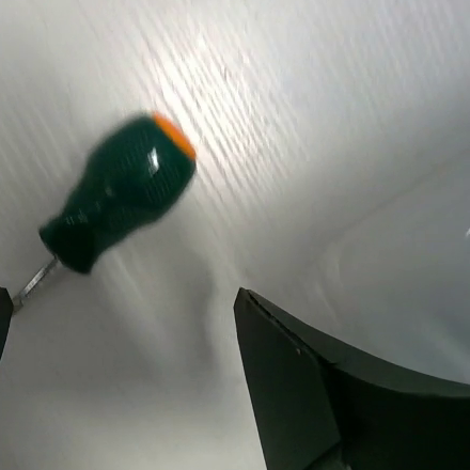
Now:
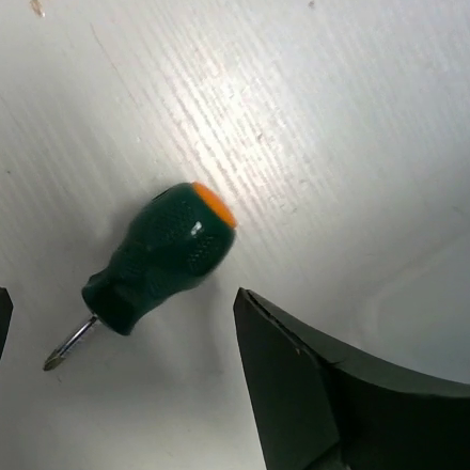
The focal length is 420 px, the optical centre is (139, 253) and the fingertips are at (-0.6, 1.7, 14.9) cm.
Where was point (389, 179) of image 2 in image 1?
[355, 124]
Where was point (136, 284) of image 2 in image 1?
[94, 221]
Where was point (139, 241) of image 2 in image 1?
[97, 176]
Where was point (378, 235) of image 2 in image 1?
[343, 181]
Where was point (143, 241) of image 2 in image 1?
[101, 176]
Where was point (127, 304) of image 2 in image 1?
[86, 242]
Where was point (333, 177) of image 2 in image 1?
[299, 119]
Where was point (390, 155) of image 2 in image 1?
[357, 96]
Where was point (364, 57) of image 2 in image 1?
out of view
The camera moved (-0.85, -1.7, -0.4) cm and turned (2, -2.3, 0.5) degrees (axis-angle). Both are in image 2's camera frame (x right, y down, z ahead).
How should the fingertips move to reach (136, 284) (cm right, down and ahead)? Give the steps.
In image 1: (94, 221)
Lens distortion: small
With the camera's turn undone = (94, 221) rotated by (-2, 2.3, -0.5) degrees = (111, 236)
Parallax in y = 236 - 284 = -48 px
Pixels from centre = 236 - 253 = -17 px
Depth = (focal length * move down - pixels from centre * move ahead) / parallax = (420 * (-1.7) - (-17) * (-0.4)) / (-48) = (-714 - 6.8) / (-48) = -720.8 / (-48) = 15.0 cm
Right of the camera = (x - centre x) * depth / focal length = (136 - 139) * 15.0 / 420 = -0.1 cm
Down from the camera = (y - centre y) * depth / focal length = (284 - 253) * 15.0 / 420 = 1.1 cm
From the fingertips = (right, down, depth) - fingertips = (-0.1, 1.1, 15.0) - (-0.6, 1.7, 14.9) = (0.5, -0.6, 0.1) cm
Between the fingers? yes
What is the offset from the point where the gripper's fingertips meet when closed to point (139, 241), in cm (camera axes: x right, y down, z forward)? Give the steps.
In image 1: (97, 176)
Lens distortion: small
With the camera's turn undone = (97, 176) rotated by (-2, 2.3, -0.5) degrees = (114, 192)
Parallax in y = 192 - 241 = -49 px
Pixels from centre = 192 - 253 = -61 px
Depth = (focal length * move down - pixels from centre * move ahead) / parallax = (420 * (-1.7) - (-61) * (-0.4)) / (-49) = (-714 - 24.4) / (-49) = -738.4 / (-49) = 15.1 cm
Right of the camera = (x - centre x) * depth / focal length = (139 - 139) * 15.1 / 420 = 0.0 cm
Down from the camera = (y - centre y) * depth / focal length = (241 - 253) * 15.1 / 420 = -0.4 cm
From the fingertips = (right, down, depth) - fingertips = (0.0, -0.4, 15.1) - (-0.6, 1.7, 14.9) = (0.6, -2.1, 0.2) cm
Between the fingers? no
